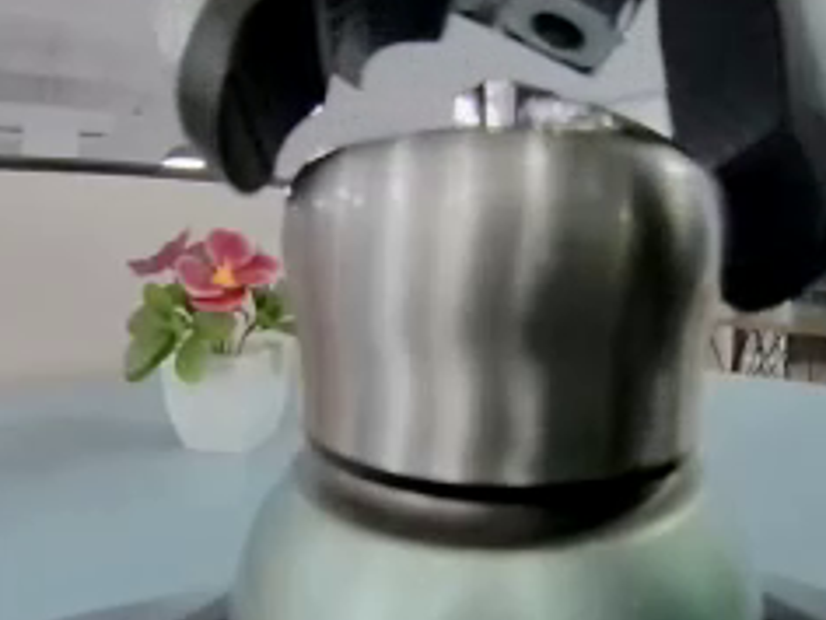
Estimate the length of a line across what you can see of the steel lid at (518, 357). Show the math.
True span ≈ 4.7 cm
Opposite edges: (488, 122), (536, 491)
Span in the image = √((536 − 488)² + (491 − 122)²) = 372 px
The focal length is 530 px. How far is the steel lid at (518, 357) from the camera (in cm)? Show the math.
Depth = focal length × true span / span in the image = 530 × 4.7 / 372 = 6.7 cm
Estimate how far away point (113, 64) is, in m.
4.022
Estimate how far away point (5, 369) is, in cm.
48.3
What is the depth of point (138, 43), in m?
3.819
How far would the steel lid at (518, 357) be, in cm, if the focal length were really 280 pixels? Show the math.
Depth = focal length × true span / span in the image = 280 × 4.7 / 372 = 3.5 cm
